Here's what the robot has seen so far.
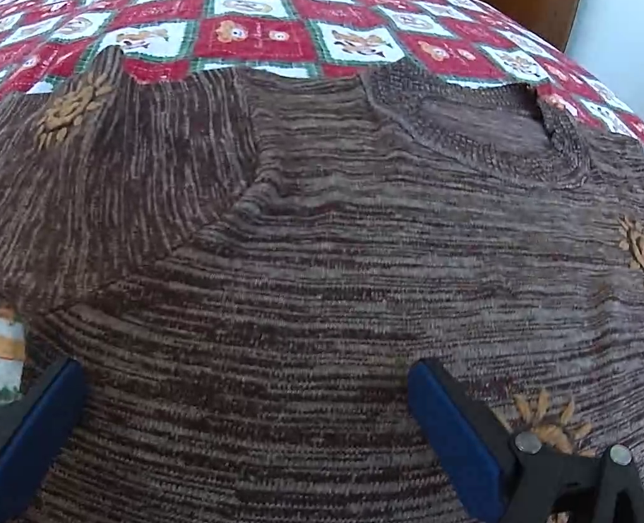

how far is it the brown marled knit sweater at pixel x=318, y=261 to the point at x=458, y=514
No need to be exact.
9 centimetres

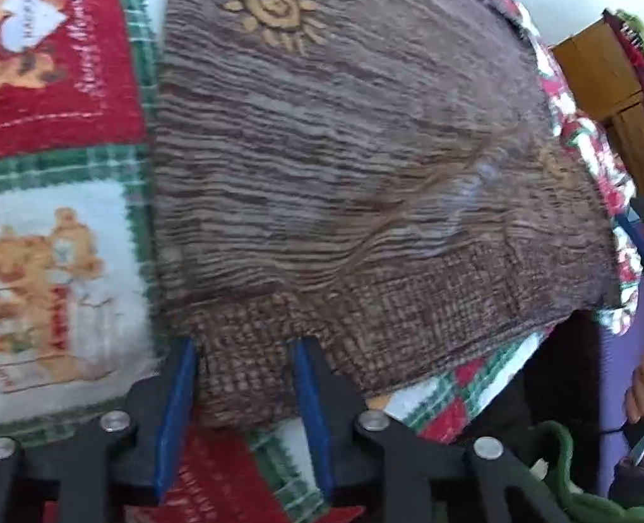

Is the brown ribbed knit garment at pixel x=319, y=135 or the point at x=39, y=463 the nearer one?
The point at x=39, y=463

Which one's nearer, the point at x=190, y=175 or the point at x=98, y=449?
The point at x=98, y=449

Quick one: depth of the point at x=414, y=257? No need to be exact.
15 centimetres

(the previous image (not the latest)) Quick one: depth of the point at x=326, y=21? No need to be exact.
30 centimetres

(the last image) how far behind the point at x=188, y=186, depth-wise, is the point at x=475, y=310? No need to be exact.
5 centimetres

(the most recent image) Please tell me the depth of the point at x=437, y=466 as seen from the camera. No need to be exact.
7 centimetres

